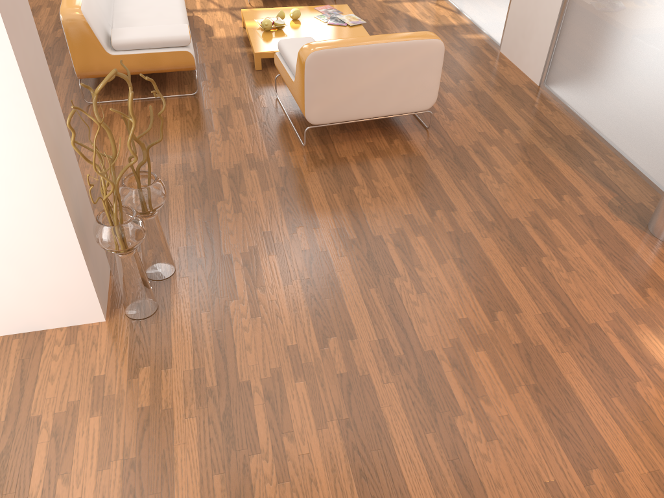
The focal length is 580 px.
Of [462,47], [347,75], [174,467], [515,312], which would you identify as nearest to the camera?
[174,467]

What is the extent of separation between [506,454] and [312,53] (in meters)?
2.36

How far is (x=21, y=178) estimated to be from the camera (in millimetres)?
2049

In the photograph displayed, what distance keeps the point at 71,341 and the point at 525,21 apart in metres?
4.09

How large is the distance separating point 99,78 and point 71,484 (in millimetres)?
3362

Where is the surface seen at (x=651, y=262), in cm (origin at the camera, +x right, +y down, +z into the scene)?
(166, 7, 299)

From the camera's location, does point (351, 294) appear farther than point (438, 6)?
No

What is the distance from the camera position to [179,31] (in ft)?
13.4

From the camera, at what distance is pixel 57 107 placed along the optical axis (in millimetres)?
2213

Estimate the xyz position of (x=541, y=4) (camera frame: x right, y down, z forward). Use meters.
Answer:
(1.59, -1.87, 4.38)

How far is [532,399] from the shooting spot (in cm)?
233

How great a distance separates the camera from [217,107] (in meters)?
4.14

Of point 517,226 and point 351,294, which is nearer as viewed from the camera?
point 351,294

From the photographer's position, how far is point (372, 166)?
3600mm

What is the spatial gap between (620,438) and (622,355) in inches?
17.2

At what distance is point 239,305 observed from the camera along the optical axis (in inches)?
105

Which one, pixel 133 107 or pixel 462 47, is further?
pixel 462 47

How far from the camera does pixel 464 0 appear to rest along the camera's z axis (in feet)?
18.5

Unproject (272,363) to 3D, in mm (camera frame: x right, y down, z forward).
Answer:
(-253, 484, 2429)

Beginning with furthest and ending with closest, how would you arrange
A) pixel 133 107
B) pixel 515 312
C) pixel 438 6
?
1. pixel 438 6
2. pixel 133 107
3. pixel 515 312

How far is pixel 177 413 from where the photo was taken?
2235mm

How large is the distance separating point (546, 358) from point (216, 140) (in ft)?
8.02

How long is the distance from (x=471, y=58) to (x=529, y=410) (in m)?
3.51
